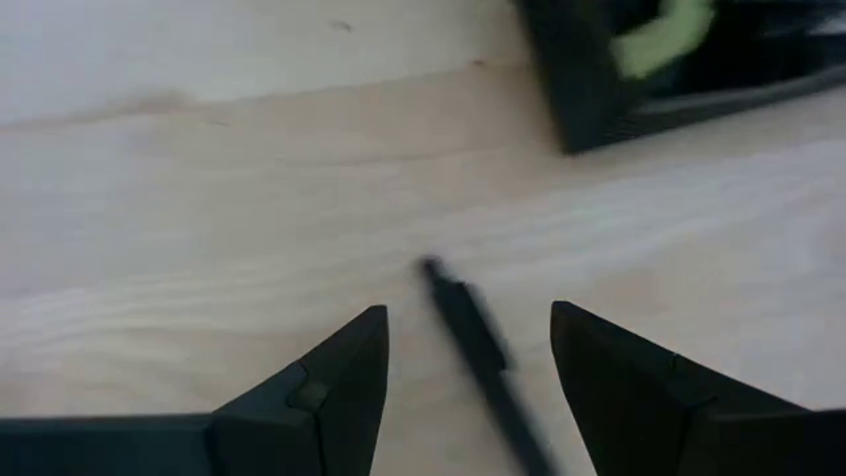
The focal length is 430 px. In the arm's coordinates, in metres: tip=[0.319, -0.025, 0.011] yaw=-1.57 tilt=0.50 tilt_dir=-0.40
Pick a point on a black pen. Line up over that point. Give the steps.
Black pen: pixel (479, 355)
Where the gripper would land: (448, 313)
Error right in the image ≈ 0.009 m
Error up in the image ≈ -0.012 m
Image right, in the arm's axes = (cos(yaw), sin(yaw)) = (cos(-1.57), sin(-1.57)) = (0.001, -1.000)
Image up, in the arm's axes = (-sin(yaw), cos(yaw)) = (1.000, 0.001)
Move = error right * image right + error up * image up = 0.009 * (0.001, -1.000) + (-0.012) * (1.000, 0.001) = (-0.012, -0.009) m
Target = tip + move = (0.319, -0.025) + (-0.012, -0.009) = (0.307, -0.034) m
Length of the move = sqrt((-0.012)^2 + (-0.009)^2) = 0.015 m
Lined up already (within 0.02 m)? 0.015 < 0.02, so yes
